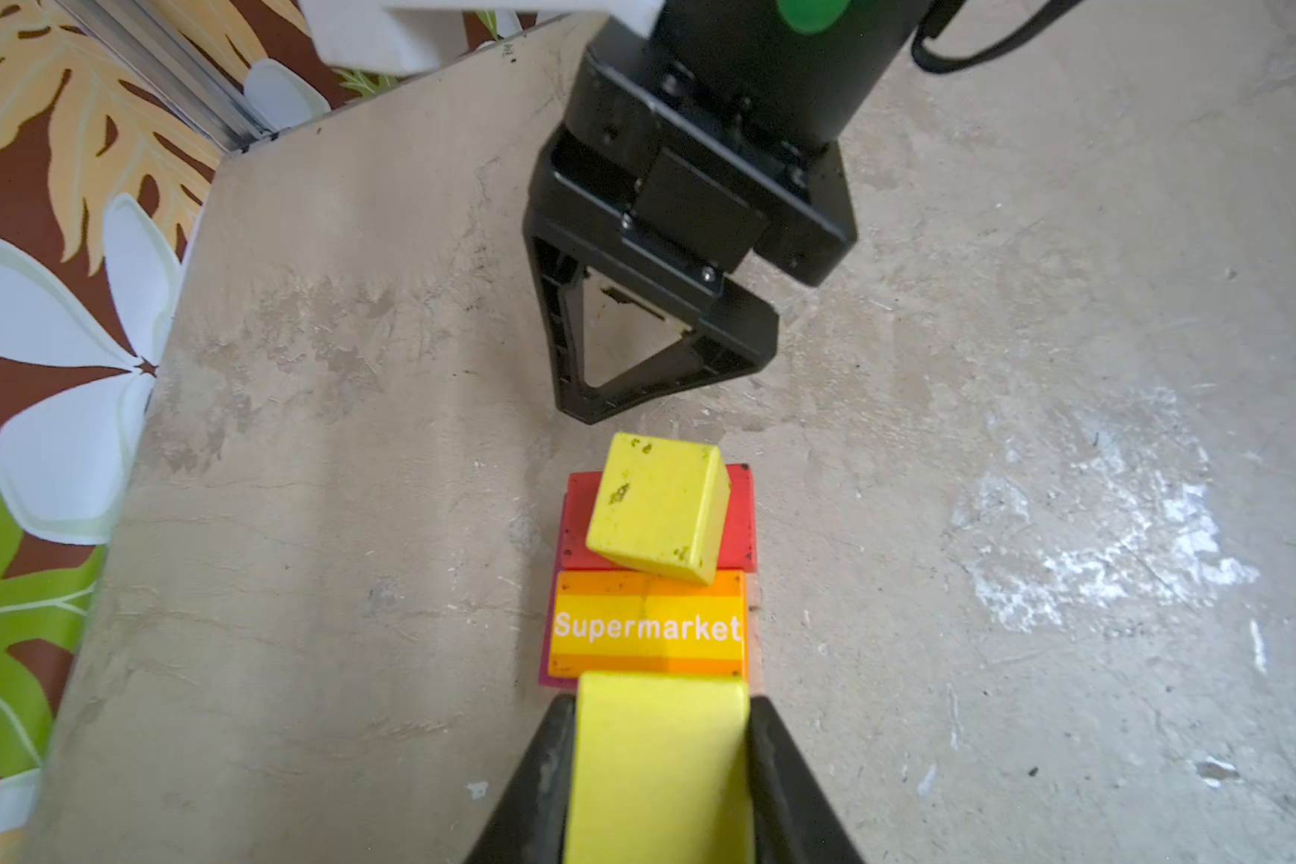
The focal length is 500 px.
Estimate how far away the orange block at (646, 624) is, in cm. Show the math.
Physical size ≈ 5.7 cm
Edge pixels: (550, 624), (747, 624)
Apparent size = 747 - 550 = 197 px
Distance = focal length × physical size / apparent size = 500 × 5.7 / 197 = 14.5 cm
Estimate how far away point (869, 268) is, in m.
0.22
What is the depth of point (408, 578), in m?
0.22
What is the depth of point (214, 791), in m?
0.21
